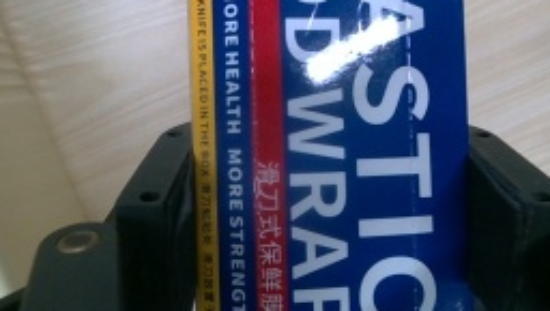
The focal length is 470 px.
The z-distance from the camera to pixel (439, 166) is 8.8 cm.
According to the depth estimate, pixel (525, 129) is 35.2 cm from the camera.
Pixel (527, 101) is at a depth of 34.8 cm.
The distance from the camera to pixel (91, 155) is 29.2 cm.
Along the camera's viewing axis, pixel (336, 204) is 8.6 cm out.
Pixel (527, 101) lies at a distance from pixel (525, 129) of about 2.1 cm.
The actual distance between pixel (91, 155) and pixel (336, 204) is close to 24.1 cm.
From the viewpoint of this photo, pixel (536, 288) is 7.4 cm away.
